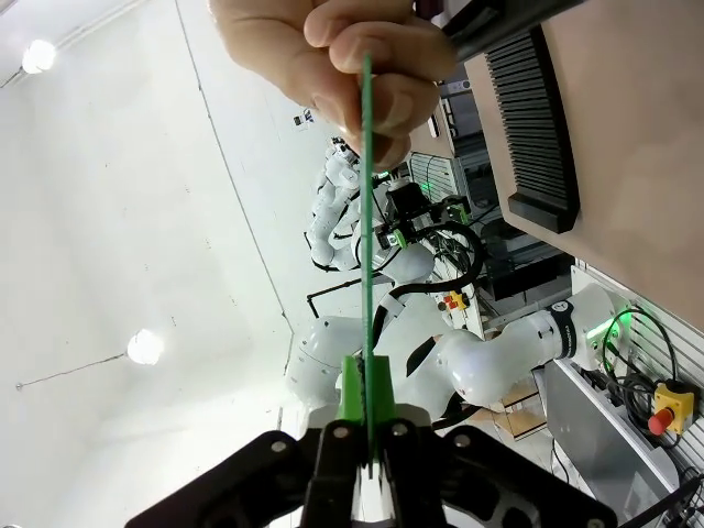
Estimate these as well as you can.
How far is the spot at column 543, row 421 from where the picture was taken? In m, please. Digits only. 1.88
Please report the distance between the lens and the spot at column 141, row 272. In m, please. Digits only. 5.04
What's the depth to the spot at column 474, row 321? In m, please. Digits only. 2.04
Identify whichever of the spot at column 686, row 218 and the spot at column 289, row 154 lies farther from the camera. spot at column 289, row 154
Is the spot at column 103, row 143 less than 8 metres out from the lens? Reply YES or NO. YES.
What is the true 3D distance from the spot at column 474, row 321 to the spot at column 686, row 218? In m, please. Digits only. 1.77
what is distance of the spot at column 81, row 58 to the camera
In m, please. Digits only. 4.00
